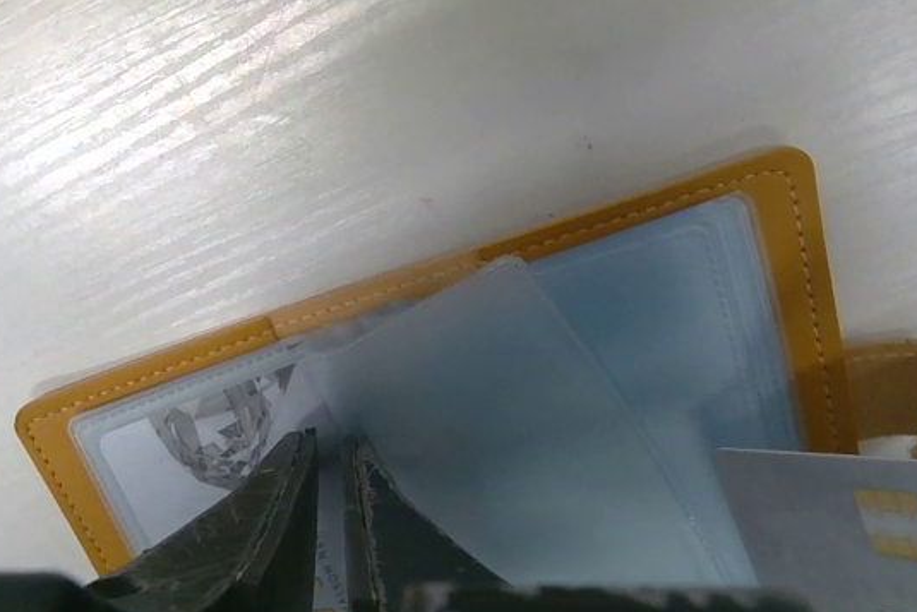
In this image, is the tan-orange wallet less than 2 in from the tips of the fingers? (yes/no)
No
